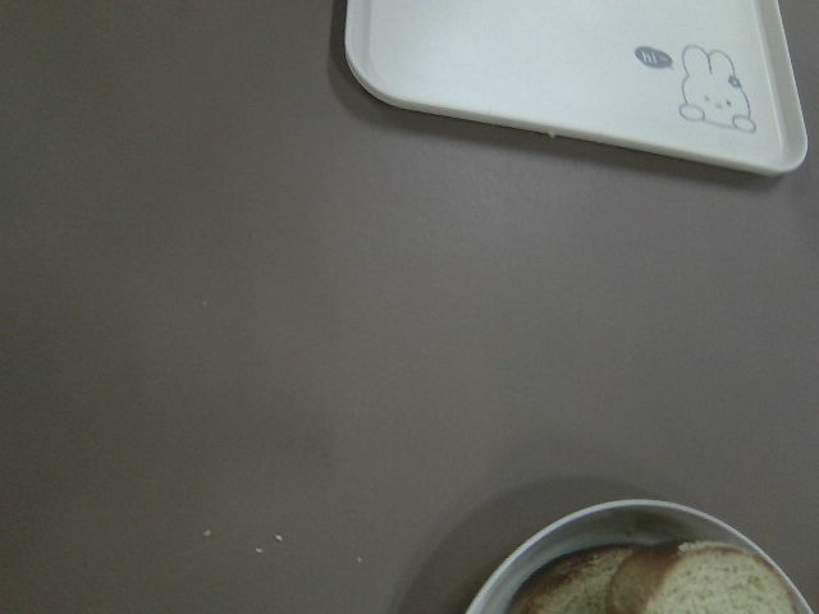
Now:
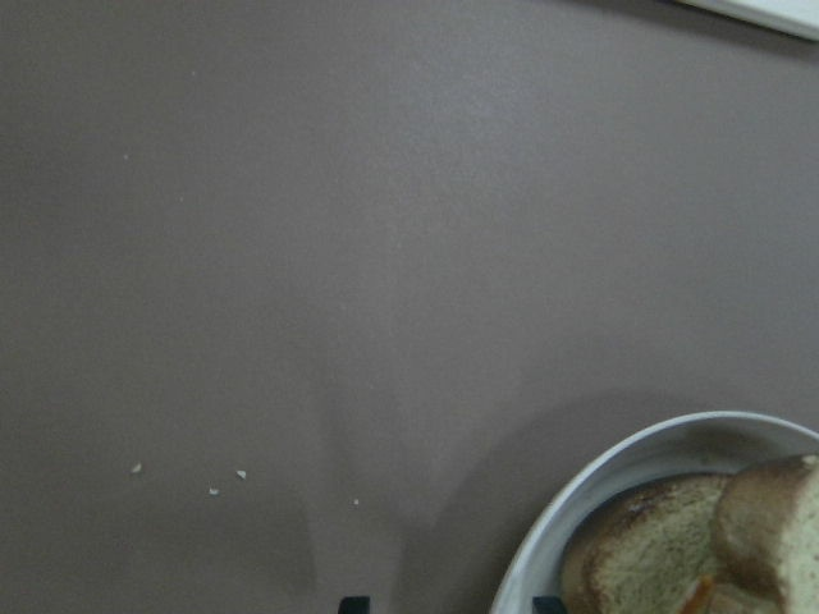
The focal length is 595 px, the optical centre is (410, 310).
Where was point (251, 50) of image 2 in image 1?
[273, 193]
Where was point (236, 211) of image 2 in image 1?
[257, 325]
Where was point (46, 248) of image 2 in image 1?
[115, 358]
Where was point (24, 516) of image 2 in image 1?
[97, 565]
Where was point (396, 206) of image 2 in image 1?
[383, 318]
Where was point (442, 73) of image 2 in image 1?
[424, 205]
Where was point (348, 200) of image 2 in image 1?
[345, 314]
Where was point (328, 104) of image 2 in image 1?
[332, 235]
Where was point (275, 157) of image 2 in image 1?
[289, 281]
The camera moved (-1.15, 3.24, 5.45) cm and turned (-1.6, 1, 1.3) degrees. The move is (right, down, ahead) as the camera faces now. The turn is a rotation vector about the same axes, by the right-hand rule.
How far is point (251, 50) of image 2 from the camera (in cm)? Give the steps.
In image 1: (273, 193)
Lens distortion: small
With the camera's turn undone = (273, 193) rotated by (1.6, -1, -1.3) degrees = (258, 178)
Shift in y = 178 − 50 = 128 px
Pixels from centre = 178 − 310 = -132 px
Depth = (focal length × move down − pixels from centre × move ahead) / shift = (595 × 3.24 − (-132) × 5.45) / 128 = (1927.8 − (-719.4)) / 128 = 2647.2 / 128 = 20.7 cm
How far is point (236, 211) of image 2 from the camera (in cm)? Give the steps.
In image 1: (257, 325)
Lens distortion: small
With the camera's turn undone = (257, 325) rotated by (1.6, -1, -1.3) degrees = (246, 312)
Shift in y = 312 − 211 = 101 px
Pixels from centre = 312 − 310 = 2 px
Depth = (focal length × move down − pixels from centre × move ahead) / shift = (595 × 3.24 − 2 × 5.45) / 101 = (1927.8 − 10.9) / 101 = 1916.9 / 101 = 19.0 cm
